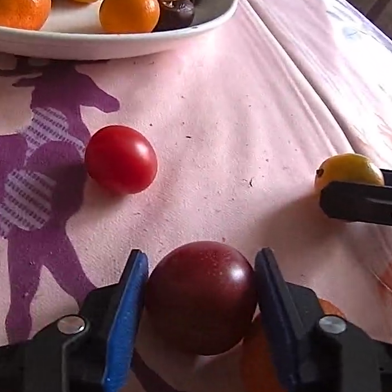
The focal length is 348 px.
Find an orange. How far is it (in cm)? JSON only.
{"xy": [261, 374], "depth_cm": 9.8}
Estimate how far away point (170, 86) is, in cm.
20.6
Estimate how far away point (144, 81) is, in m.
0.200
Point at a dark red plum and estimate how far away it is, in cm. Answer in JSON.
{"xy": [199, 301], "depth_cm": 9.9}
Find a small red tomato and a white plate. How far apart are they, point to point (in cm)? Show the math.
Small red tomato: pixel (120, 159), depth ≈ 13.8 cm
White plate: pixel (204, 28), depth ≈ 19.2 cm
Difference across the image ≈ 8.8 cm
Depth difference = 19.2 − 13.8 = 5.4 cm
Total distance = √(difference across the image² + depth difference²) = √(8.8² + 5.4²) = 10.3 cm
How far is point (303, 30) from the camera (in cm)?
31.8
